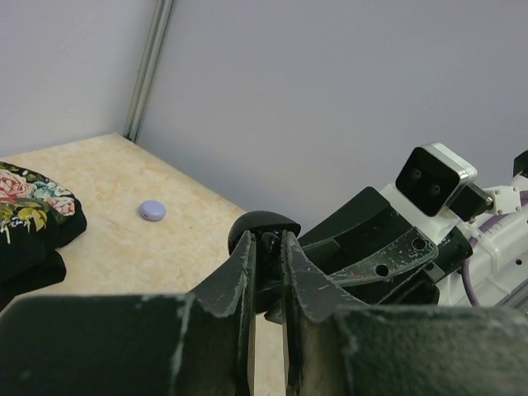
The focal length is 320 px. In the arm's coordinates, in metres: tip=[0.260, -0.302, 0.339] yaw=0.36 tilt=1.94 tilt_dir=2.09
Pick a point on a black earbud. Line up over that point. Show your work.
Black earbud: at (271, 245)
Where the gripper would land: (264, 252)
Offset right in the image ≈ 0.002 m
Offset up in the image ≈ 0.003 m
Image right, in the arm's axes = (cos(yaw), sin(yaw)) = (cos(0.36), sin(0.36)) = (0.936, 0.352)
Image up, in the arm's axes = (-sin(yaw), cos(yaw)) = (-0.352, 0.936)
Move = offset right × image right + offset up × image up = 0.002 × (0.936, 0.352) + 0.003 × (-0.352, 0.936) = (0.001, 0.004) m
Goal = tip + move = (0.260, -0.302) + (0.001, 0.004) = (0.261, -0.298) m
Distance to move = √(0.001² + 0.004²) = 0.004 m
Lined up to begin with (within 0.02 m)? 0.004 < 0.02, so yes
